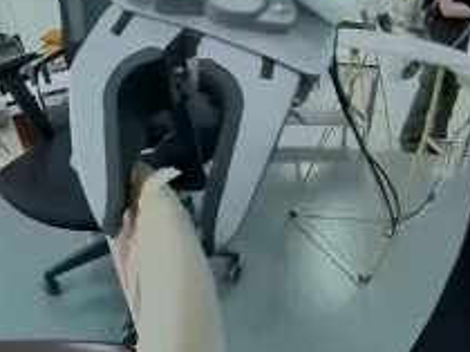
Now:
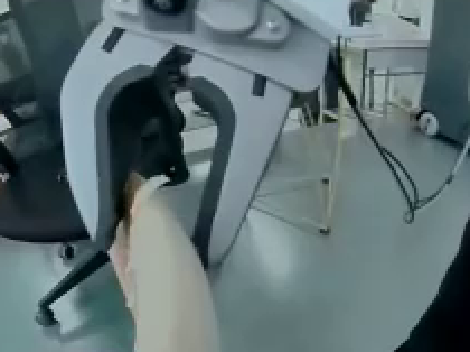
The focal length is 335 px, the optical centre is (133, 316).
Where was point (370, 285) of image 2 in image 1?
out of view
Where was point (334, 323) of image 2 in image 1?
out of view
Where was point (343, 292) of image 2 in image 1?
out of view
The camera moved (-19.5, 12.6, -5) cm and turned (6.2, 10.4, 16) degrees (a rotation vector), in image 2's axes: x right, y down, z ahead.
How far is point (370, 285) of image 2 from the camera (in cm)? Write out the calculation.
Match in image 1: out of view, so can't triangulate
Estimated depth ≈ 93.7 cm
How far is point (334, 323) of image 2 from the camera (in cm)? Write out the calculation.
Match in image 1: out of view, so can't triangulate
Estimated depth ≈ 89.0 cm
